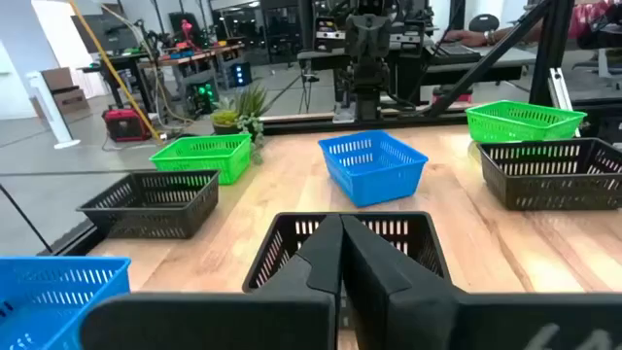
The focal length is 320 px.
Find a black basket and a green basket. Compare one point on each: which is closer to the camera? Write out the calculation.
Black basket: at (158, 192), depth ~ 47.5 cm
Green basket: at (182, 158), depth ~ 52.3 cm
Depths: 47.5 < 52.3
Answer: black basket
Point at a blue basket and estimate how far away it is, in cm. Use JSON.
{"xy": [381, 178], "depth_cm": 40.9}
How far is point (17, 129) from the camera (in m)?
4.381
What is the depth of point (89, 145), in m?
3.671
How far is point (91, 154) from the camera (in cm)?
336.3
